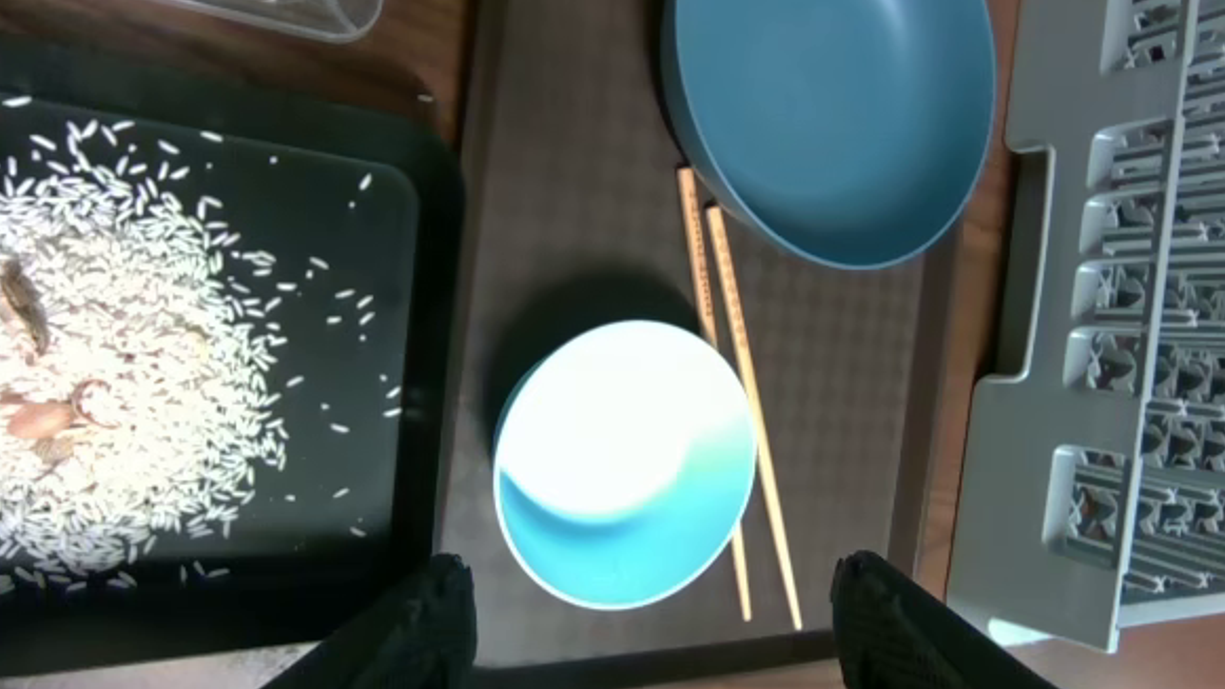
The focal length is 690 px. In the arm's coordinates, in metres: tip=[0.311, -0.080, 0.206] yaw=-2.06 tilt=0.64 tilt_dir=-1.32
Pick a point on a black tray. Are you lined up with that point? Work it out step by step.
Black tray: at (313, 574)
Where the gripper would land if it went straight down: (393, 406)
Error right in the image ≈ -0.031 m
Error up in the image ≈ -0.066 m
Image right, in the arm's axes = (cos(yaw), sin(yaw)) = (cos(-2.06), sin(-2.06)) = (-0.470, -0.883)
Image up, in the arm's axes = (-sin(yaw), cos(yaw)) = (0.883, -0.470)
Move = error right × image right + error up × image up = -0.031 × (-0.470, -0.883) + (-0.066) × (0.883, -0.470) = (-0.044, 0.058) m
Goal = tip + move = (0.311, -0.080) + (-0.044, 0.058) = (0.267, -0.022) m
Length of the move = √((-0.044)² + 0.058²) = 0.073 m
Lined up (within 0.02 m)? 0.073 ≥ 0.02, so no
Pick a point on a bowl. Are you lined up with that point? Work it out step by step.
Bowl: at (627, 430)
Where the gripper would land if it went straight down: (393, 406)
Error right in the image ≈ 0.106 m
Error up in the image ≈ -0.016 m
Image right, in the arm's axes = (cos(yaw), sin(yaw)) = (cos(-2.06), sin(-2.06)) = (-0.470, -0.883)
Image up, in the arm's axes = (-sin(yaw), cos(yaw)) = (0.883, -0.470)
Move = error right × image right + error up × image up = 0.106 × (-0.470, -0.883) + (-0.016) × (0.883, -0.470) = (-0.064, -0.086) m
Goal = tip + move = (0.311, -0.080) + (-0.064, -0.086) = (0.247, -0.166) m
Length of the move = √((-0.064)² + (-0.086)²) = 0.107 m
Lined up (within 0.02 m)? 0.107 ≥ 0.02, so no
